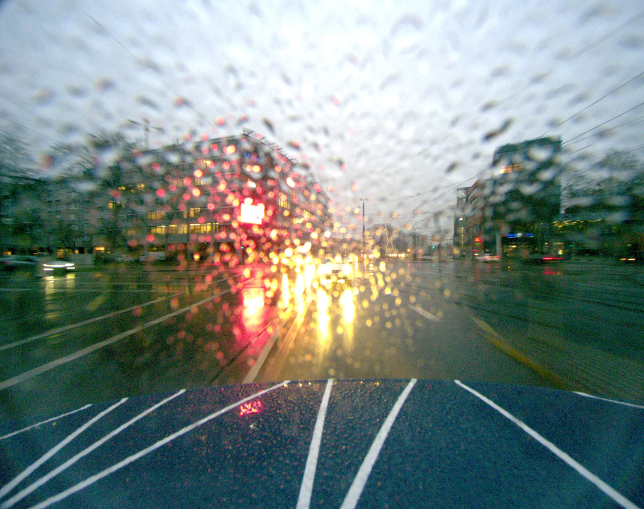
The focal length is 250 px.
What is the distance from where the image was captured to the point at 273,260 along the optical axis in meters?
53.8

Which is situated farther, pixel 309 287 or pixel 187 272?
pixel 187 272

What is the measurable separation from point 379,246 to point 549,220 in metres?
34.4

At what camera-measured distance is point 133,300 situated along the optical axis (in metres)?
9.74

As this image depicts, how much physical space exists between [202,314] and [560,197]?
205 feet

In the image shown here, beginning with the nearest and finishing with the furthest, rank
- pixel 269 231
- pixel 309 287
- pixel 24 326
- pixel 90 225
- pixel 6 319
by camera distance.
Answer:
pixel 24 326 < pixel 6 319 < pixel 309 287 < pixel 269 231 < pixel 90 225

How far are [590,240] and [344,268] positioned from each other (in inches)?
3435

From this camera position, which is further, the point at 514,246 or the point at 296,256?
the point at 514,246

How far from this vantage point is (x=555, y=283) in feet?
39.0

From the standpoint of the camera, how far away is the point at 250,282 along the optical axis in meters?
14.4

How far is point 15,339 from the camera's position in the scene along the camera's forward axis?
5.58m

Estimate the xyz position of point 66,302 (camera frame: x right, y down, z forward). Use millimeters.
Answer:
(-9450, 1778, 9503)

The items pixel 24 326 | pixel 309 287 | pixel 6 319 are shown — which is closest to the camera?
pixel 24 326

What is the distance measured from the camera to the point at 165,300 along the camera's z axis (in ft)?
31.6

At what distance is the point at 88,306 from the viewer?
8.72 metres

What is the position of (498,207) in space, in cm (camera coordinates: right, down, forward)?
(3520, -937, 4797)

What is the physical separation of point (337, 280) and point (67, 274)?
22555mm

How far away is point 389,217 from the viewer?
27.7 metres

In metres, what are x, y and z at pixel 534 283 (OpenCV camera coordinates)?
(10.71, 1.46, 12.01)

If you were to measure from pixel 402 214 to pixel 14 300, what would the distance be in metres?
26.6

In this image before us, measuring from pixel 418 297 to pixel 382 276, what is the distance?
713 cm

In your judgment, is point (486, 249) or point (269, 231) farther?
point (486, 249)

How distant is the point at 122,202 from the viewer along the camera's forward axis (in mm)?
36555
